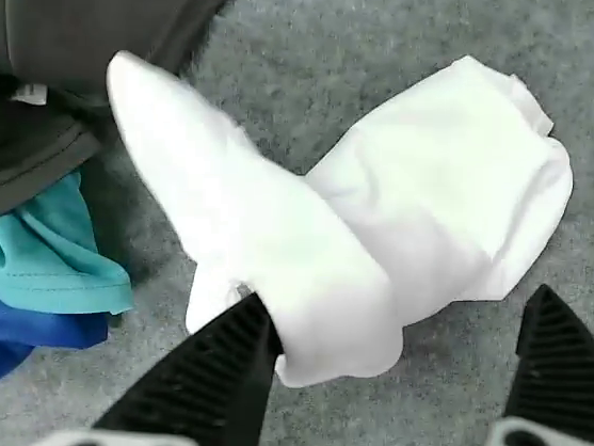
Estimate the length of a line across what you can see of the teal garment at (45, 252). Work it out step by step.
Actual size ≈ 5.6 cm
Edge pixels: (22, 204), (75, 313)
Size in pixels = √((75 − 22)² + (313 − 204)²) = 121 px
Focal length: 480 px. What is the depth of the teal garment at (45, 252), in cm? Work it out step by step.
Depth = focal length × actual size / size in pixels = 480 × 5.6 / 121 = 22.2 cm
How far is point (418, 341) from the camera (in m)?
0.291
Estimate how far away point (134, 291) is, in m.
0.280
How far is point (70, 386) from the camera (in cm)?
28.0
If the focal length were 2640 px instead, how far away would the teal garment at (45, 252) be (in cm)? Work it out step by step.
Depth = focal length × actual size / size in pixels = 2640 × 5.6 / 121 = 122.2 cm
